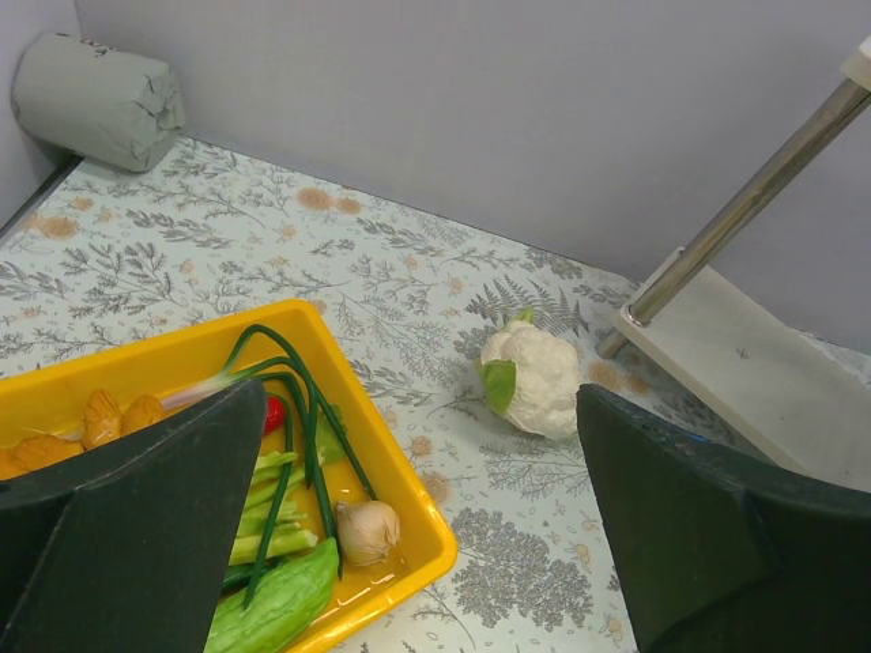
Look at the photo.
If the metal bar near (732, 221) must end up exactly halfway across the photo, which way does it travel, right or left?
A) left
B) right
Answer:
A
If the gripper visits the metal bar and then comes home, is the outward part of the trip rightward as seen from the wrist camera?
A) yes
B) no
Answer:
A
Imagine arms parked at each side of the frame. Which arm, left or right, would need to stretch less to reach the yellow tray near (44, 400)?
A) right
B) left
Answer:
B
